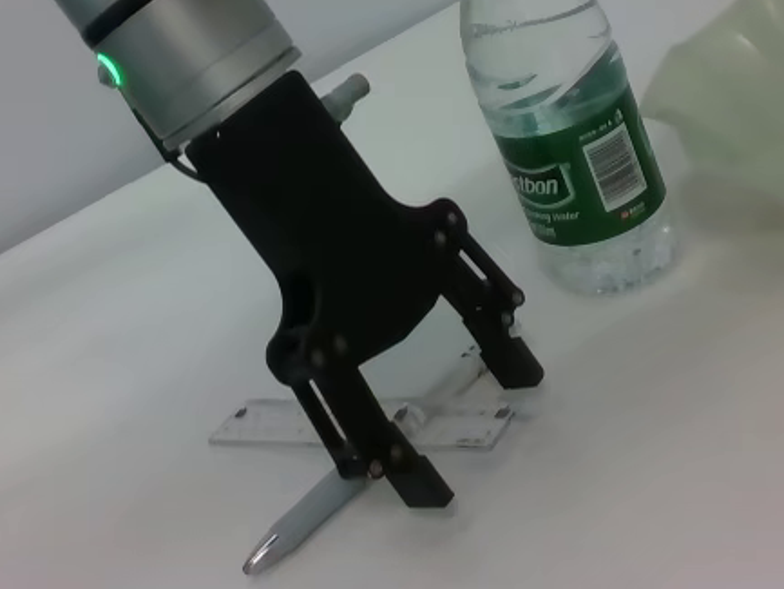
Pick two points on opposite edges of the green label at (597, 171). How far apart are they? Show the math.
Actual span ≈ 5.6 cm
Edges: (521, 200), (651, 151)
Apparent span = √((651 - 521)² + (200 - 151)²) = 139 px
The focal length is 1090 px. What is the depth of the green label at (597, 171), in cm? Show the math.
Depth = focal length · actual span / apparent span = 1090 · 5.6 / 139 = 43.9 cm
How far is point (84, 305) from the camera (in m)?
0.68
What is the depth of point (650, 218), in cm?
44.8
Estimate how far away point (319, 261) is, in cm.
34.4
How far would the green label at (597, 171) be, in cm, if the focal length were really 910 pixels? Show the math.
Depth = focal length · actual span / apparent span = 910 · 5.6 / 139 = 36.7 cm
